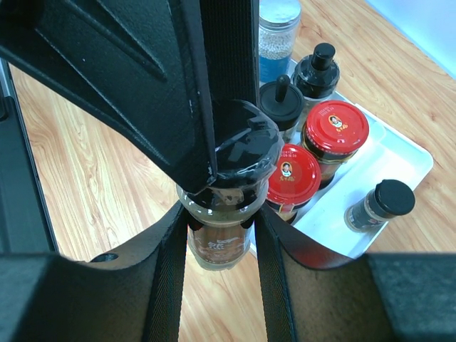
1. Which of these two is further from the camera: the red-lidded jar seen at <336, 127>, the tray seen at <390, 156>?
The tray.
